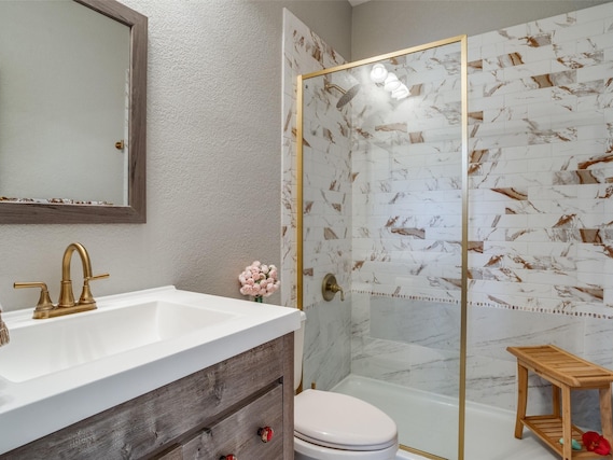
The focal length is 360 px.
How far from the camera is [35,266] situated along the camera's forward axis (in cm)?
99

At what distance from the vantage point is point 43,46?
1.02 metres

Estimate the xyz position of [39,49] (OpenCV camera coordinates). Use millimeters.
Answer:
(-749, -507, 1010)

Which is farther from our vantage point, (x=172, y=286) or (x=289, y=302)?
(x=289, y=302)

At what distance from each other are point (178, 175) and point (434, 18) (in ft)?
6.98

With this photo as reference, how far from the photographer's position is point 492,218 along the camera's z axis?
2354mm

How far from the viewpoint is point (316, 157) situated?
7.14 ft

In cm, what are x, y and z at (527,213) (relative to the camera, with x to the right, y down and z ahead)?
(137, -10, 227)

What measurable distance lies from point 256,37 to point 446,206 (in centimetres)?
125

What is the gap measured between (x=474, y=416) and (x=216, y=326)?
2.17 meters

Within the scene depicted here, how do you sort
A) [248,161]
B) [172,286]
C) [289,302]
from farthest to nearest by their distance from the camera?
[289,302]
[248,161]
[172,286]

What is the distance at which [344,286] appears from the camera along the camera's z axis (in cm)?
228

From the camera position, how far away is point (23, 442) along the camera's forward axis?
1.55 ft

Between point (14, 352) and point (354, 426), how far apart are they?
117 centimetres

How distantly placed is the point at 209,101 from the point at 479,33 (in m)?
1.91

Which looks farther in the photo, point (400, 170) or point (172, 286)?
point (400, 170)

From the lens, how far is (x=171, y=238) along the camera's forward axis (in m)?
1.35

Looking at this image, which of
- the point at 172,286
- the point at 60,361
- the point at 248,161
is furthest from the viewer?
the point at 248,161

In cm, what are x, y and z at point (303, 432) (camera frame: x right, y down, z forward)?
(-1, 80, 145)

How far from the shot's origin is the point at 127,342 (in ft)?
3.47

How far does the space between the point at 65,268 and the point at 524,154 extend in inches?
96.8

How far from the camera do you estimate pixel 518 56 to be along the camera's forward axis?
7.48 ft

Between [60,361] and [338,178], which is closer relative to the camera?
[60,361]
